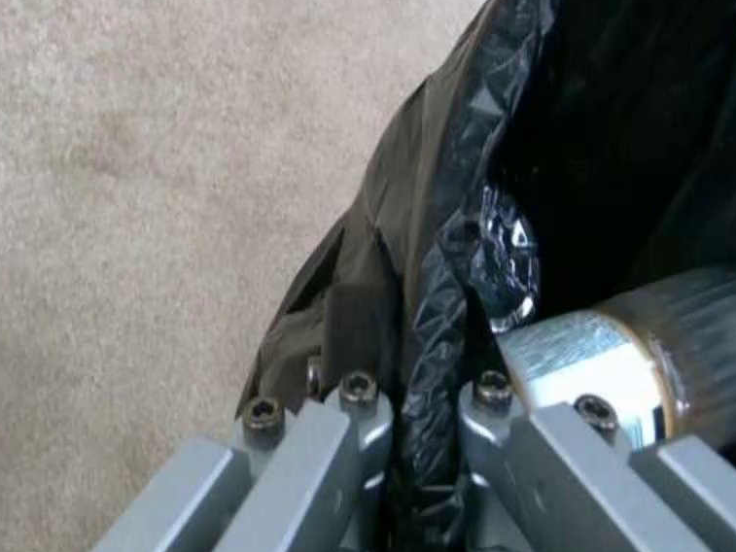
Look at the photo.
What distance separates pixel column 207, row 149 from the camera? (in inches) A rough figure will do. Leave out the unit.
19
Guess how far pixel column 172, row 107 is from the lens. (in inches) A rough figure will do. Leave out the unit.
19
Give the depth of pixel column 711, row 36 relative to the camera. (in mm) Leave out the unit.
146
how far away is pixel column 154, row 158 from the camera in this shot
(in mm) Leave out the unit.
453
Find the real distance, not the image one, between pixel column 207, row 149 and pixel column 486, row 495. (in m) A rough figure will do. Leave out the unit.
0.45
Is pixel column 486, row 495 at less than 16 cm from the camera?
Yes
